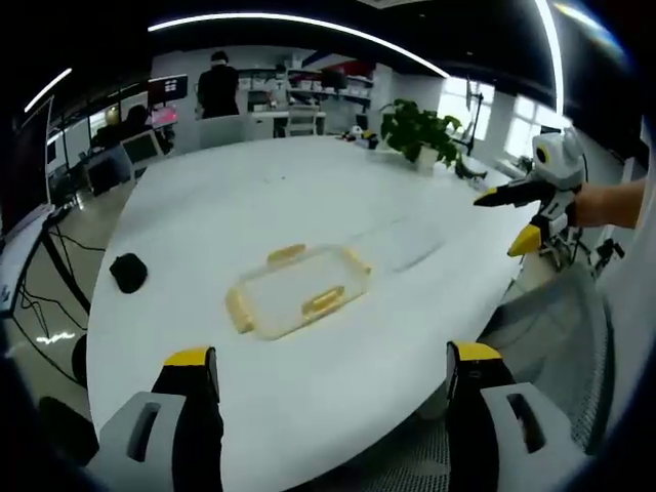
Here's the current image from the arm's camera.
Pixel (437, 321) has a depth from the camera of 10.4 in.
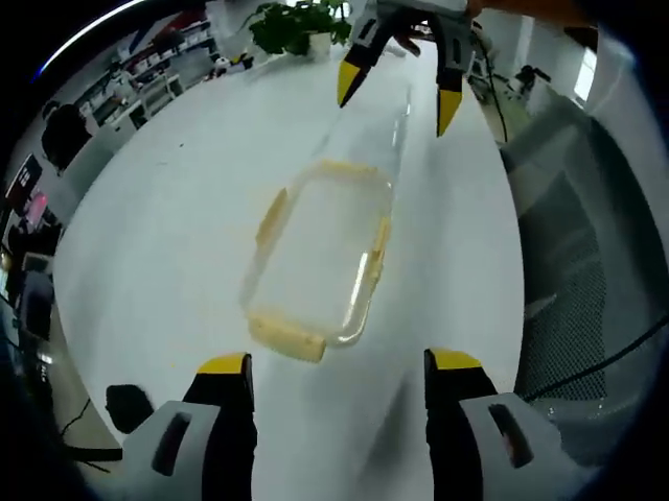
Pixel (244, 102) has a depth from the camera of 15.8 in.
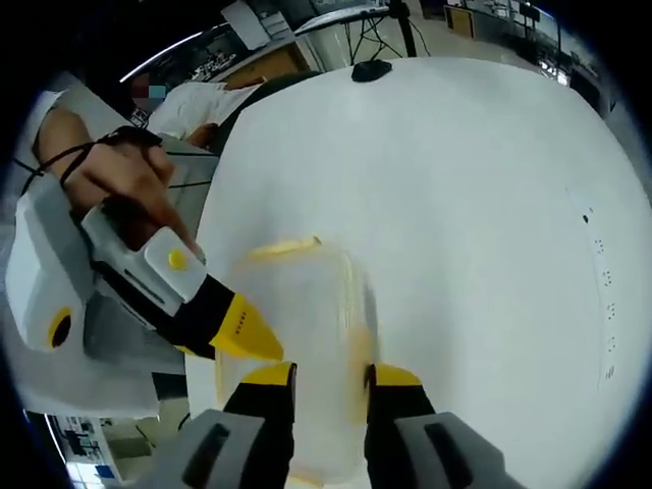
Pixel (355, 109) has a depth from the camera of 11.4 in.
